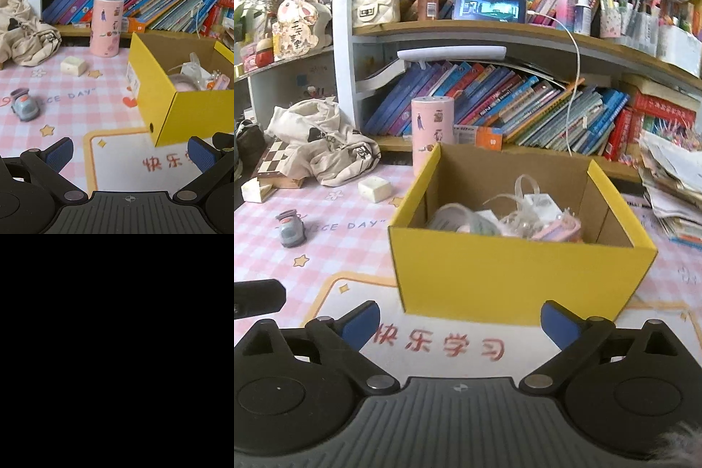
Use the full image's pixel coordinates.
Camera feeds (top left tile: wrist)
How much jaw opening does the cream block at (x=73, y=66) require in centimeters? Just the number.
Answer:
6.5
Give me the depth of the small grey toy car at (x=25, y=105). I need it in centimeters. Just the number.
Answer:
29.3
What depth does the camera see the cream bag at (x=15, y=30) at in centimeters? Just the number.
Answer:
40.2
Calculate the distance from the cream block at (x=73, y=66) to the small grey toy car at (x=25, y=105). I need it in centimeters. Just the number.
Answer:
16.4
